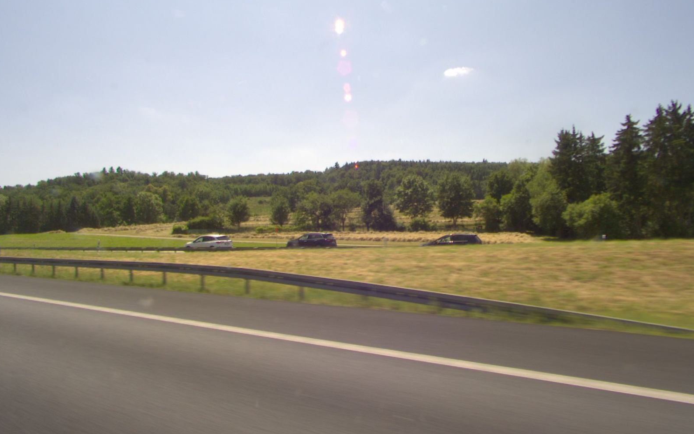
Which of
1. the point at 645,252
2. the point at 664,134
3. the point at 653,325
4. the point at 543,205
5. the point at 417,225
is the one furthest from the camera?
the point at 417,225

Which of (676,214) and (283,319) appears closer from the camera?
(283,319)

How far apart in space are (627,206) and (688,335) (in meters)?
52.3

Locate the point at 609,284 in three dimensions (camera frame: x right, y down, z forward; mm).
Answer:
(6971, 1728, 11094)

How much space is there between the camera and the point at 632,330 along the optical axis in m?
7.10

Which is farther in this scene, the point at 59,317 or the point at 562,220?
the point at 562,220

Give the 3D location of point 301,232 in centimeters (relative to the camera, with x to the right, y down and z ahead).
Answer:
(-814, 277, 7739)

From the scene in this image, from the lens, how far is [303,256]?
1872cm

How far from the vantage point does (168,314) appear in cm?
888

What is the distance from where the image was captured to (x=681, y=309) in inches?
365

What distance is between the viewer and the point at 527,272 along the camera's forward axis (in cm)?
1263

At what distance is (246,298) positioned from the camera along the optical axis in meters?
11.2

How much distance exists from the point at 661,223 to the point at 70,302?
60.7m

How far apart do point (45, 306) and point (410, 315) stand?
27.3ft

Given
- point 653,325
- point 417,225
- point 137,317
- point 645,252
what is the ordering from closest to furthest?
point 653,325, point 137,317, point 645,252, point 417,225

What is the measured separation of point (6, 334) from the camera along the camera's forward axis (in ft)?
23.0

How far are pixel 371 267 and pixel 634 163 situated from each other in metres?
50.4

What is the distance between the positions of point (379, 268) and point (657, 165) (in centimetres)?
5184

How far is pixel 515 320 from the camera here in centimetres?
823

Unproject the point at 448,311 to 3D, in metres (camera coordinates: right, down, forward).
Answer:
(2.23, 1.98, 9.20)

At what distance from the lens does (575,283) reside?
454 inches

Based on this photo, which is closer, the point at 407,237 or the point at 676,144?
the point at 676,144

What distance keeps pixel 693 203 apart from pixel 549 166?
69.9 feet
